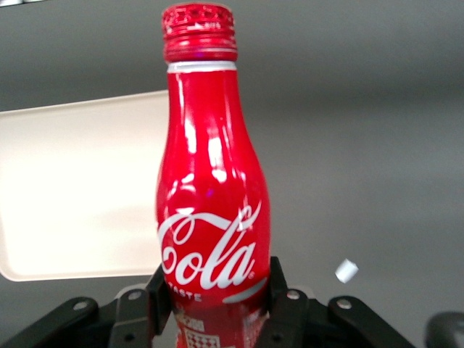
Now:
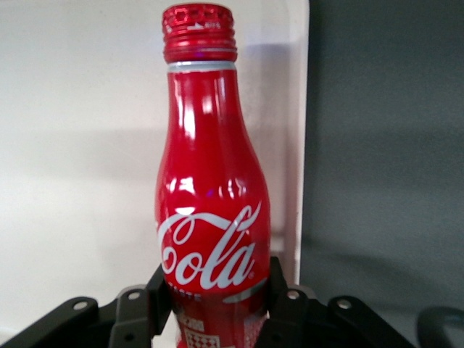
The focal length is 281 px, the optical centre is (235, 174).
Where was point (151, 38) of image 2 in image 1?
[156, 120]
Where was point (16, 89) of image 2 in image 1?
[92, 144]
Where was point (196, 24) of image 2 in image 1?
moved
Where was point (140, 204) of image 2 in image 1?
[153, 190]
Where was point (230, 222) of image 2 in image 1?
moved
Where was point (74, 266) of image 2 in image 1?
[120, 226]
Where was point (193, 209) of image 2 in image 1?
moved
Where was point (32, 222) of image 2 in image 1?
[98, 207]
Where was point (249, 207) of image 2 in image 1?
moved
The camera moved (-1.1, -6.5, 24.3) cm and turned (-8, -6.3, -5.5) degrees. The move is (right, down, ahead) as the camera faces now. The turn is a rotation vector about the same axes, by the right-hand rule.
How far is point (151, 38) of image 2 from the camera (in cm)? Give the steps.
Same point in image 1: (156, 120)
Lens distortion: small
Corrected for the turn = (156, 120) rotated by (8, 6.3, 5.5) degrees = (194, 74)
Disparity in x = 194 − 151 = 43 px
Pixels from centre = 194 − 235 = -41 px
Depth = (focal length × move right − pixels from centre × move ahead) ÷ disparity = (281 × (-1.1) − (-41) × 24.3) ÷ 43 = (-309.1 − (-996.3)) ÷ 43 = 687.2 ÷ 43 = 16.0 cm
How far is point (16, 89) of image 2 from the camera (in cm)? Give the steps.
Same point in image 1: (92, 144)
Lens distortion: small
Corrected for the turn = (92, 144) rotated by (8, 6.3, 5.5) degrees = (131, 94)
Disparity in x = 131 − 16 = 115 px
Pixels from centre = 131 − 235 = -104 px
Depth = (focal length × move right − pixels from centre × move ahead) ÷ disparity = (281 × (-1.1) − (-104) × 24.3) ÷ 115 = (-309.1 − (-2527.2)) ÷ 115 = 2218.1 ÷ 115 = 19.3 cm
